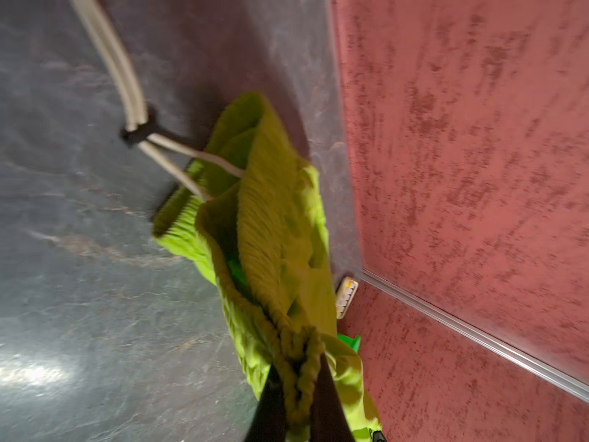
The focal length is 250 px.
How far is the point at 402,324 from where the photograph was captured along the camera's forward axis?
91.9 cm

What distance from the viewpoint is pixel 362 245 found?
32.26 inches

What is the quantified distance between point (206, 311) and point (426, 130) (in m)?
0.365

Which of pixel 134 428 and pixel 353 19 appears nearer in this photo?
pixel 134 428

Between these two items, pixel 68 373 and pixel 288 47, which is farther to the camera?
pixel 288 47

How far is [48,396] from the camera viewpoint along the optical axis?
177 millimetres

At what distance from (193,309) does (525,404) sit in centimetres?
101.8

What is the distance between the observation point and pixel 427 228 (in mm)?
529

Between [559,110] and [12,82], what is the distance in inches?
16.40

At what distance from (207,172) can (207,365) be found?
24.8cm

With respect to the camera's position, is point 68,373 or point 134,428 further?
point 134,428

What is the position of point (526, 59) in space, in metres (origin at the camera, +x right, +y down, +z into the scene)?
(0.218, -0.142, 0.230)

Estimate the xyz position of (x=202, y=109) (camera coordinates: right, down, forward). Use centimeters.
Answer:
(-7.1, -8.1, 19.2)

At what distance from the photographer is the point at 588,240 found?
0.330 metres

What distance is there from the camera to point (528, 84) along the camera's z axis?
0.243 metres

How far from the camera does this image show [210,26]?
6.90 inches

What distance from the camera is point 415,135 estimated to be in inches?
14.37

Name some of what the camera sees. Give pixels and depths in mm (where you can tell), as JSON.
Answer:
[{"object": "bunched elastic waistband", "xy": [271, 214]}, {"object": "white drawstring", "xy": [126, 80], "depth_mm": 147}]
